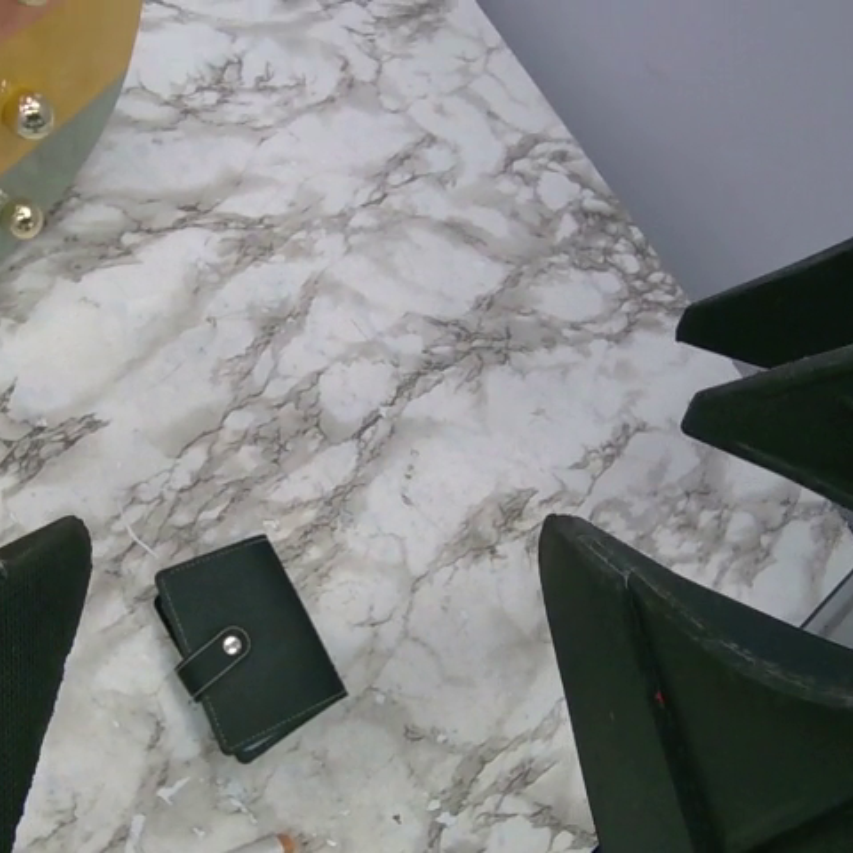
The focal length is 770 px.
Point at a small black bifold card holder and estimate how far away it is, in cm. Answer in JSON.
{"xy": [258, 674], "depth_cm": 42.2}
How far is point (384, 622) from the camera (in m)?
0.483
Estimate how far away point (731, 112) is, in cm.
68.0
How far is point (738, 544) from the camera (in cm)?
63.5
